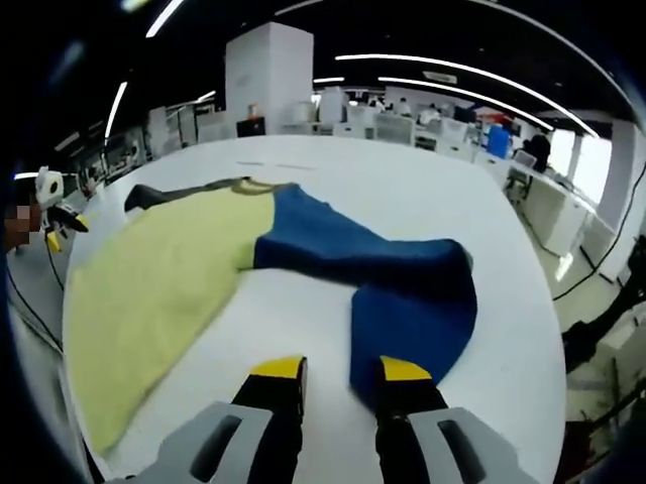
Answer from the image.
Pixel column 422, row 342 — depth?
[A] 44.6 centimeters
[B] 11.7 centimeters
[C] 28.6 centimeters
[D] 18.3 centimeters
B
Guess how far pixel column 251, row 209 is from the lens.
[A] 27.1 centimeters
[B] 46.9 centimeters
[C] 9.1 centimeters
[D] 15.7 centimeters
A
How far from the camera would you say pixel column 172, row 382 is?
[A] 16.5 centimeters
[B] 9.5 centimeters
B
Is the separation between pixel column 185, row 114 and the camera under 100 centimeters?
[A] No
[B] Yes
A
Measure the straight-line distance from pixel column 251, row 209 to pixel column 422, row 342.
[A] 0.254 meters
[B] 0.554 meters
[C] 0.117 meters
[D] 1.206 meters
A
